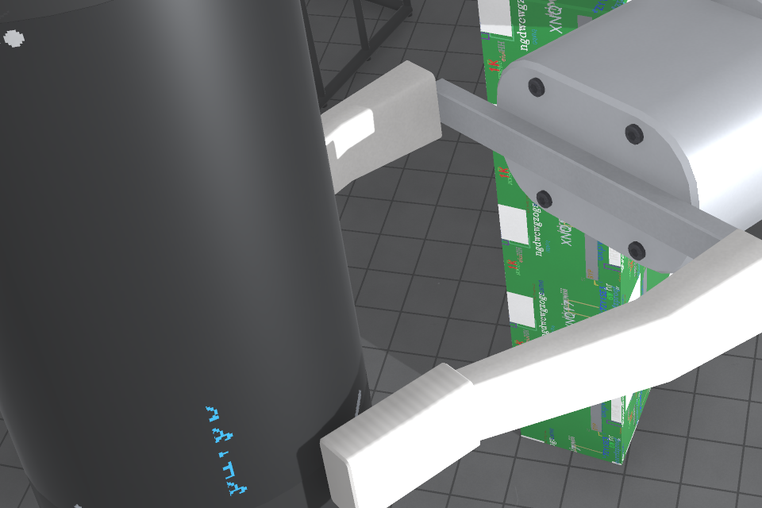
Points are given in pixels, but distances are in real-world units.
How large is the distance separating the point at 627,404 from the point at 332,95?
0.330 m

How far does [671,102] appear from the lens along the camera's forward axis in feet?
1.072

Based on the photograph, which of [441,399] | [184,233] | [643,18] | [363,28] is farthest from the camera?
[363,28]

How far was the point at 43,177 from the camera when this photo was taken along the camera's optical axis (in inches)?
8.64

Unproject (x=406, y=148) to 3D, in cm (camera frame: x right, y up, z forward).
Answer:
(0.7, 2.9, 38.2)

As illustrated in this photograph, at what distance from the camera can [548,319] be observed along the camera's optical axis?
0.631 m

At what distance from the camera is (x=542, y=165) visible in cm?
35.5

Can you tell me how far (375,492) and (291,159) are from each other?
0.237ft

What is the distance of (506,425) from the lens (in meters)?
0.287

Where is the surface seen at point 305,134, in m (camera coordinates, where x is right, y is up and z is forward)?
(-0.013, 0.021, 0.247)

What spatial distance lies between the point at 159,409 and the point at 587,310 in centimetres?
38.8

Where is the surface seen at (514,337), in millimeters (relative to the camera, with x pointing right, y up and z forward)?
(63, -40, 653)

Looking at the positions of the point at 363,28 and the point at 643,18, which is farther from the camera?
the point at 363,28

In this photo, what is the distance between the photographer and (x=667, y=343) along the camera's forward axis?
28.9 centimetres

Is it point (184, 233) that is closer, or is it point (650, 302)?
point (184, 233)

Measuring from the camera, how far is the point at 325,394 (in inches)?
10.66

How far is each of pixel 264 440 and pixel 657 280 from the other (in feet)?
1.435

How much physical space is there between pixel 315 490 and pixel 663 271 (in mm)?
115

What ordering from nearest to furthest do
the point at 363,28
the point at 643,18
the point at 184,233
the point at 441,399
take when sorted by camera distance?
the point at 184,233 → the point at 441,399 → the point at 643,18 → the point at 363,28

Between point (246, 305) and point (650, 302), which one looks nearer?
point (246, 305)

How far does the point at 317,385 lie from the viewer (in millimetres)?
268

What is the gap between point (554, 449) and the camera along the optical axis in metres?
0.709

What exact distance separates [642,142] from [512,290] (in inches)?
11.90
